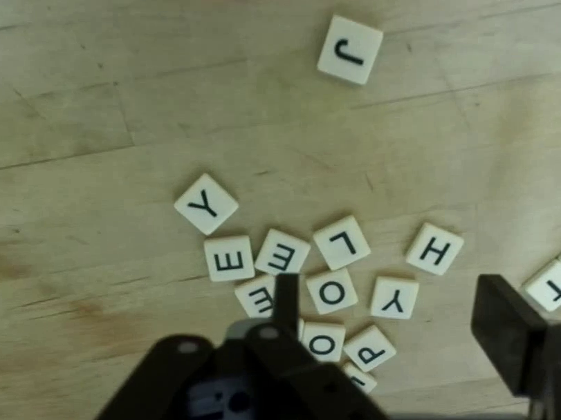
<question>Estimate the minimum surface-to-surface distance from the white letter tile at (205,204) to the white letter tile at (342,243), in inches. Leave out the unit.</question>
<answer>1.4</answer>
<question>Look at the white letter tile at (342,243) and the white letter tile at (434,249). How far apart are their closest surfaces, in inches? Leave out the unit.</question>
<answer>0.7</answer>
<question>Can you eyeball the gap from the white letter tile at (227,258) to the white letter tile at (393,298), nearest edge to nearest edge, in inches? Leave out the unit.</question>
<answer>2.1</answer>
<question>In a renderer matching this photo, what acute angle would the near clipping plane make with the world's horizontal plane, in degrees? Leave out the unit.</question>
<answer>21</answer>
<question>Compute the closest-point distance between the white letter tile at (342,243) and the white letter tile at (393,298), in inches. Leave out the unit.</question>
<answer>0.6</answer>
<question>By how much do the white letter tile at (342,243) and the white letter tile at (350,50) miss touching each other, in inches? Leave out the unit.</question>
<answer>2.0</answer>
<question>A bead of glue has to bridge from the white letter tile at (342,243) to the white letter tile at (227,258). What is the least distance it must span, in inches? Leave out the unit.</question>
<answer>1.1</answer>
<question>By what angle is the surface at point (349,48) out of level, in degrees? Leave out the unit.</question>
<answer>2</answer>
